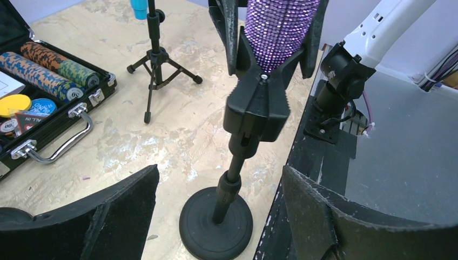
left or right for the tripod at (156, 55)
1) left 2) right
1
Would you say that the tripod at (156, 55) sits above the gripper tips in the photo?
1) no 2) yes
2
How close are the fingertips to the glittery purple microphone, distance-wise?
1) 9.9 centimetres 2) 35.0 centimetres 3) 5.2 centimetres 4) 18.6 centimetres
1
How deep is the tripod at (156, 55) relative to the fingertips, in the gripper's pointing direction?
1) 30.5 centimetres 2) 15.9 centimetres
1
